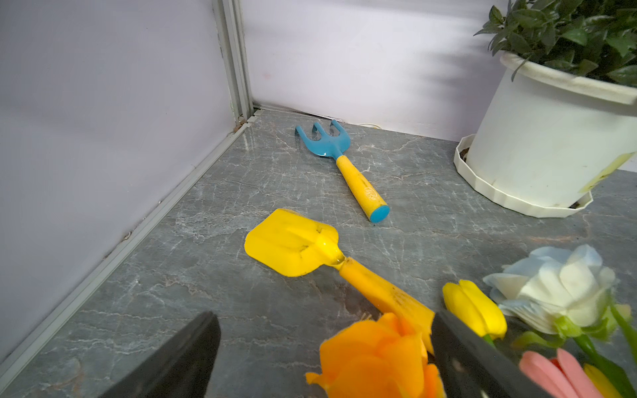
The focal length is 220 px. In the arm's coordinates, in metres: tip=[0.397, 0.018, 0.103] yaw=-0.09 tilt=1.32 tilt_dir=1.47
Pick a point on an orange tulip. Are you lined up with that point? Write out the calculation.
Orange tulip: at (375, 357)
Where the gripper would land if it went straight down: (313, 378)
Gap right in the picture ≈ 0.029 m
Gap up in the picture ≈ -0.003 m
Picture right, in the arm's axes = (cos(yaw), sin(yaw)) = (cos(-0.09), sin(-0.09)) = (0.996, -0.090)
Picture up, in the arm's axes = (-sin(yaw), cos(yaw)) = (0.090, 0.996)
Move = gap right × picture right + gap up × picture up = 0.029 × (0.996, -0.090) + (-0.003) × (0.090, 0.996) = (0.029, -0.006) m
New position = tip + move = (0.397, 0.018) + (0.029, -0.006) = (0.426, 0.012) m
Length of the move = √(0.029² + (-0.006)²) = 0.030 m
Lined up (within 0.02 m)? 0.030 ≥ 0.02, so no
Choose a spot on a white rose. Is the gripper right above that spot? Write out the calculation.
White rose: at (558, 282)
Where the gripper would land if it went straight down: (313, 378)
Gap right in the picture ≈ 0.165 m
Gap up in the picture ≈ 0.040 m
Picture right, in the arm's axes = (cos(yaw), sin(yaw)) = (cos(-0.09), sin(-0.09)) = (0.996, -0.090)
Picture up, in the arm's axes = (-sin(yaw), cos(yaw)) = (0.090, 0.996)
Move = gap right × picture right + gap up × picture up = 0.165 × (0.996, -0.090) + 0.040 × (0.090, 0.996) = (0.168, 0.025) m
New position = tip + move = (0.397, 0.018) + (0.168, 0.025) = (0.565, 0.043) m
Length of the move = √(0.168² + 0.025²) = 0.170 m
Lined up (within 0.02 m)? 0.170 ≥ 0.02, so no
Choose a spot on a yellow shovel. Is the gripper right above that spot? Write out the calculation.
Yellow shovel: at (290, 242)
Where the gripper would land if it went straight down: (313, 378)
Gap right in the picture ≈ -0.024 m
Gap up in the picture ≈ 0.088 m
Picture right, in the arm's axes = (cos(yaw), sin(yaw)) = (cos(-0.09), sin(-0.09)) = (0.996, -0.090)
Picture up, in the arm's axes = (-sin(yaw), cos(yaw)) = (0.090, 0.996)
Move = gap right × picture right + gap up × picture up = -0.024 × (0.996, -0.090) + 0.088 × (0.090, 0.996) = (-0.016, 0.090) m
New position = tip + move = (0.397, 0.018) + (-0.016, 0.090) = (0.381, 0.108) m
Length of the move = √((-0.016)² + 0.090²) = 0.091 m
Lined up (within 0.02 m)? 0.091 ≥ 0.02, so no
